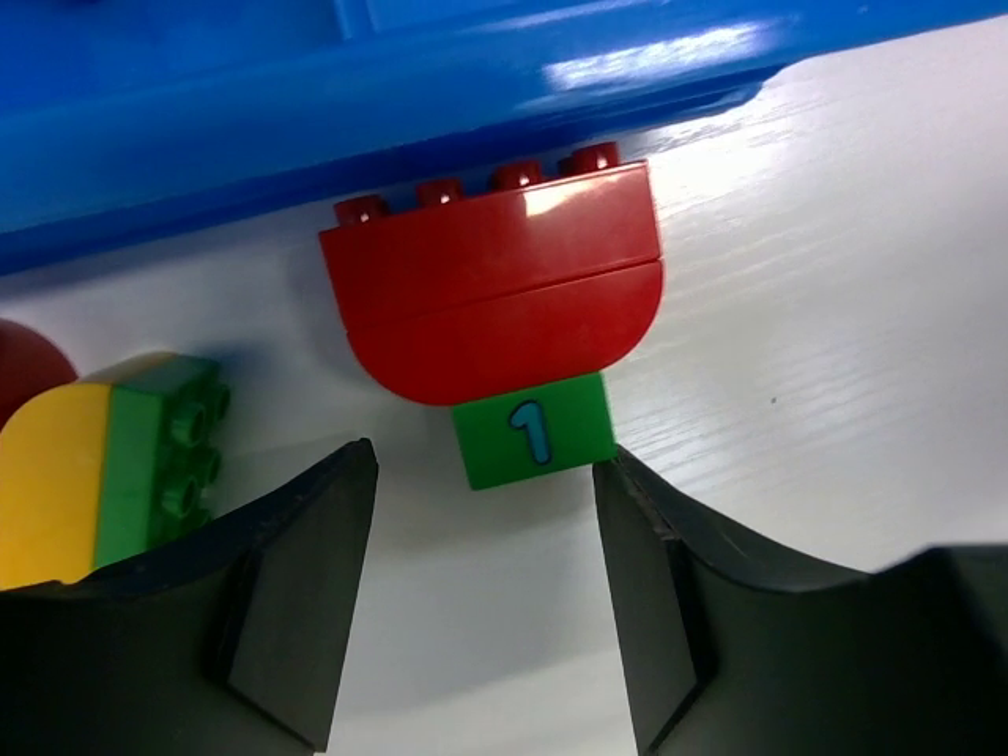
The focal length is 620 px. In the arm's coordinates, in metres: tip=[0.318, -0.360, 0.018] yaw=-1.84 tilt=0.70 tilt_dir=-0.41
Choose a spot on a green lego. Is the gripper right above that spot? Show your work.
Green lego: at (166, 408)
Spot straight below the gripper: (481, 455)
Offset right in the picture ≈ -0.063 m
Offset up in the picture ≈ 0.018 m
Picture right, in the arm's axes = (cos(yaw), sin(yaw)) = (cos(-1.84), sin(-1.84)) = (-0.266, -0.964)
Picture up, in the arm's axes = (-sin(yaw), cos(yaw)) = (0.964, -0.266)
Move = offset right × picture right + offset up × picture up = -0.063 × (-0.266, -0.964) + 0.018 × (0.964, -0.266) = (0.034, 0.056) m
New position = tip + move = (0.318, -0.360) + (0.034, 0.056) = (0.352, -0.304) m
Length of the move = √(0.034² + 0.056²) = 0.066 m
Lined up (within 0.02 m)? 0.066 ≥ 0.02, so no
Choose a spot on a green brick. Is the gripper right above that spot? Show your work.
Green brick: at (547, 429)
Spot straight below the gripper: (481, 455)
Offset right in the picture ≈ 0.011 m
Offset up in the picture ≈ 0.011 m
Picture right, in the arm's axes = (cos(yaw), sin(yaw)) = (cos(-1.84), sin(-1.84)) = (-0.266, -0.964)
Picture up, in the arm's axes = (-sin(yaw), cos(yaw)) = (0.964, -0.266)
Move = offset right × picture right + offset up × picture up = 0.011 × (-0.266, -0.964) + 0.011 × (0.964, -0.266) = (0.008, -0.014) m
New position = tip + move = (0.318, -0.360) + (0.008, -0.014) = (0.326, -0.374) m
Length of the move = √(0.008² + (-0.014)²) = 0.016 m
Lined up (within 0.02 m)? 0.016 < 0.02, so yes
